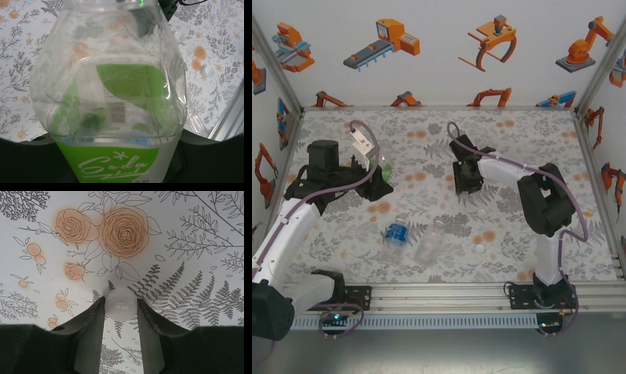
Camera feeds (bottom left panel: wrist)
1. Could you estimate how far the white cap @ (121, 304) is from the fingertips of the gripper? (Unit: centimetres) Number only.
1.6
